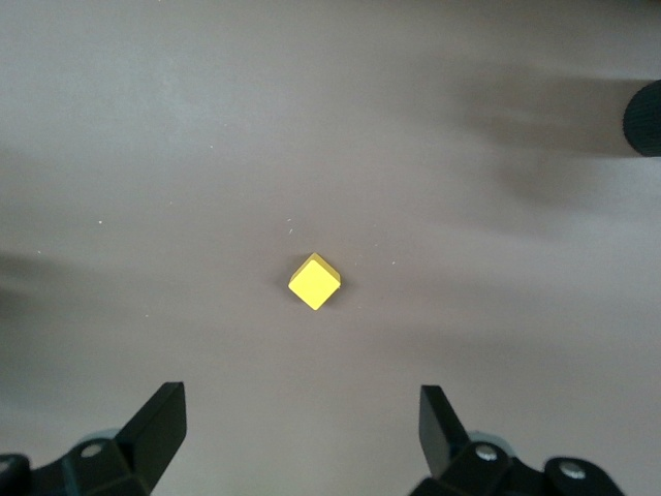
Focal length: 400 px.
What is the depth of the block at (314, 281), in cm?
52.0
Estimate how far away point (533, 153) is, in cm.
52.6
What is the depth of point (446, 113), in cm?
51.9
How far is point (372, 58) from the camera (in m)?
0.509
